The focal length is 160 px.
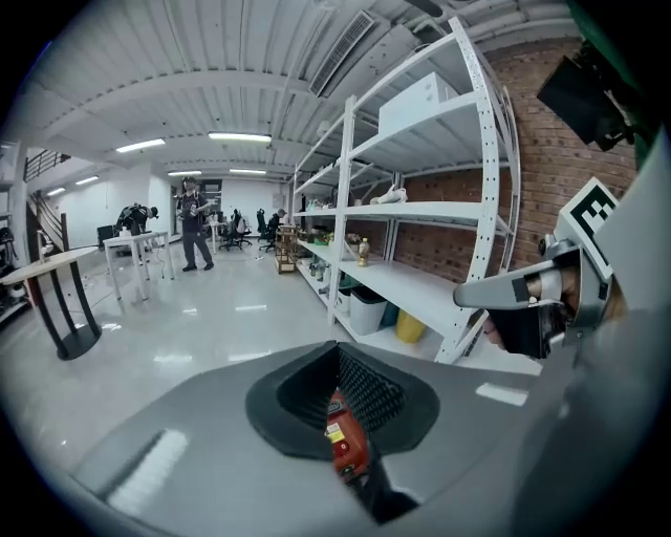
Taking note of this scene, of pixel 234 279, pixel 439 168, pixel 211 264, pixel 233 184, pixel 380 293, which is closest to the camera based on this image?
pixel 380 293

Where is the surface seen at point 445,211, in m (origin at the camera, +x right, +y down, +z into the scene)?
(0.397, -0.189, 0.469)

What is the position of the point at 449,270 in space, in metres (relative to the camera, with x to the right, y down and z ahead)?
(0.887, 0.036, 1.034)

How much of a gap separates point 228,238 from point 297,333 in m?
4.23

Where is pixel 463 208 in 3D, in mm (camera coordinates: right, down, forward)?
(424, -183, 404)

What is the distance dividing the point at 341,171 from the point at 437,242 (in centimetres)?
94.8

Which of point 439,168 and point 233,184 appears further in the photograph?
point 233,184

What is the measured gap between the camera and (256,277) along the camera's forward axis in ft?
7.89

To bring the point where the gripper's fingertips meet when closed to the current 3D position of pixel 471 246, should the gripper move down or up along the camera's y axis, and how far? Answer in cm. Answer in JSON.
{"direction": "up", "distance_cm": 17.9}

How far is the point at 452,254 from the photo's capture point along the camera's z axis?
39.62 inches

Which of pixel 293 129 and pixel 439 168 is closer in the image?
pixel 439 168

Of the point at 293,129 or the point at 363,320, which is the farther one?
the point at 293,129

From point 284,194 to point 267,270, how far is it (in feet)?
13.54

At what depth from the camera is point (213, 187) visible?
5066 mm

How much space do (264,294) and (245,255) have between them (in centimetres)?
235.7

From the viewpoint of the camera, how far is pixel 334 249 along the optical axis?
1273 millimetres

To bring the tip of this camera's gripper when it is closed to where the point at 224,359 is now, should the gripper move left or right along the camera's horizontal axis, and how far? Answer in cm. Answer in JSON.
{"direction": "left", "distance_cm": 75.1}

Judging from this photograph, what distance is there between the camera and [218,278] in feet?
7.26

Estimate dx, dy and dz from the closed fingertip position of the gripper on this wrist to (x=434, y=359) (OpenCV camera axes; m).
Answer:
(0.627, 0.527, 0.681)

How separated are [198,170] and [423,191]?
21.710 feet

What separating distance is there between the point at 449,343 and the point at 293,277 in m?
2.32

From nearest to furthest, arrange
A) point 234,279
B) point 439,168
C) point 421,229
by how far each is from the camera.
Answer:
point 439,168 → point 421,229 → point 234,279

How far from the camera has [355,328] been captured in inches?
41.08

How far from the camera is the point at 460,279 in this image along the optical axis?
94.9 cm

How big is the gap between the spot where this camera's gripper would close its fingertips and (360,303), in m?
0.88

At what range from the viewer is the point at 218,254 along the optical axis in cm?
366.1

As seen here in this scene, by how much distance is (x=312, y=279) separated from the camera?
203.7 cm
